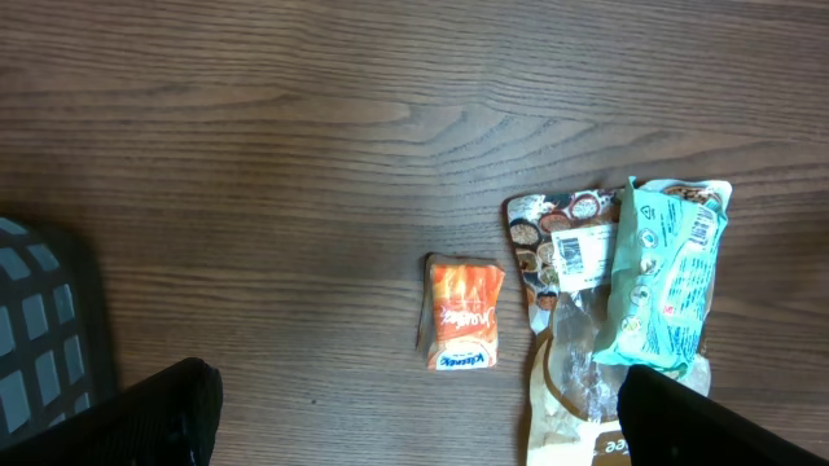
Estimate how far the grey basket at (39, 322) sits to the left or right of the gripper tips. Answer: To line the gripper up with the grey basket, it needs to move 19.4 centimetres left.
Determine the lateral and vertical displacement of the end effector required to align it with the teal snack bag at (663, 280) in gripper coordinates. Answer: The in-plane displacement from the gripper axis to the teal snack bag at (663, 280) amounts to 15.3 centimetres right and 6.7 centimetres down.
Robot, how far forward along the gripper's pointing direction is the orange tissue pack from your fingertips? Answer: Moving straight along its axis, the tool tip reaches the level of the orange tissue pack after 15.3 centimetres.
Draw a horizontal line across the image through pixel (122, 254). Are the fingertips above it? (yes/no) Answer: No.
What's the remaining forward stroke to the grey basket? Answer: The fingertips would draw even with the grey basket after a forward move of 10.2 centimetres.
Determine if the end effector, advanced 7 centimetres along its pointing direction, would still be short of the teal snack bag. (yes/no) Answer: Yes
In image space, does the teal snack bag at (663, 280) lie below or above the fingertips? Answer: The teal snack bag at (663, 280) appears above the fingertips in the photo.
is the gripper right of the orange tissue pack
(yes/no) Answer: No
